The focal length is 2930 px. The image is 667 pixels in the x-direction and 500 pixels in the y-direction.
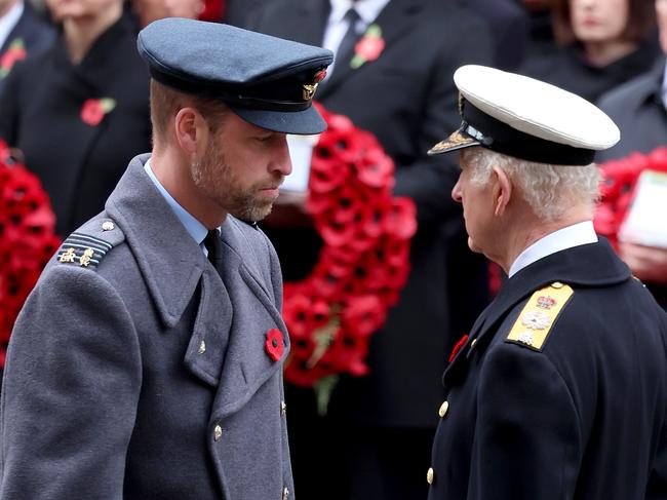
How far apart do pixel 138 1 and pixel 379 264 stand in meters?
2.57

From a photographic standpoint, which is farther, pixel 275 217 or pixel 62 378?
pixel 275 217

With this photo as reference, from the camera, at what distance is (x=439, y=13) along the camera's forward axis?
415 inches

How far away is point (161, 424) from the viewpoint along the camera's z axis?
5723 mm

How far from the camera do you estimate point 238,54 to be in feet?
19.7

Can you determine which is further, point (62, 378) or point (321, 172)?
point (321, 172)

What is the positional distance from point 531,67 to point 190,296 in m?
6.86

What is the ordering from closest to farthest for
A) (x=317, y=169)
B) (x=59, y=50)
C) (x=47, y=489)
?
(x=47, y=489), (x=317, y=169), (x=59, y=50)

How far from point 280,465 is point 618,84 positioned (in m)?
6.00

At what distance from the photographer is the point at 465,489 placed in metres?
6.16

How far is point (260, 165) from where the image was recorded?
598 cm

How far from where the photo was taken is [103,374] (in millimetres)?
5496

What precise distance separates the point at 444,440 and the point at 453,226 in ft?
15.4

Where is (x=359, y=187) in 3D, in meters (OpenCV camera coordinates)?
(0.08, -0.20, 9.41)

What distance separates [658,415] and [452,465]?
0.45 metres

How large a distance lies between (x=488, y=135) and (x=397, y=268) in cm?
335

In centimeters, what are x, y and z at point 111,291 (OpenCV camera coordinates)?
(-42, 8, 557)

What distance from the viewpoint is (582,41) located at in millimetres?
12469

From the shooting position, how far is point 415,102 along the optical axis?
10.2 metres

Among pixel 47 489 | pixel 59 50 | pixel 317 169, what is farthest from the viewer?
pixel 59 50

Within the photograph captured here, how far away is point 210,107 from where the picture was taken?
5.91 meters

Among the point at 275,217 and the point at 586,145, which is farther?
the point at 275,217

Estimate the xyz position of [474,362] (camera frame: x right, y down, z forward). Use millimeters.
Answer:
(300, 240, 6227)
